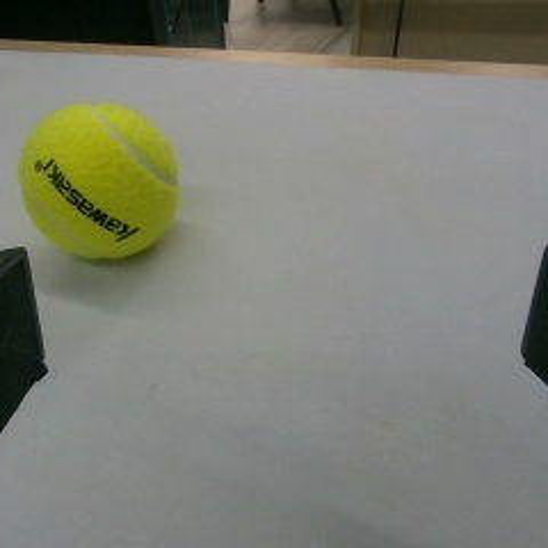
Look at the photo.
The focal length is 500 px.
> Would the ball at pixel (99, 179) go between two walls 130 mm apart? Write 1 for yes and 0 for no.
1
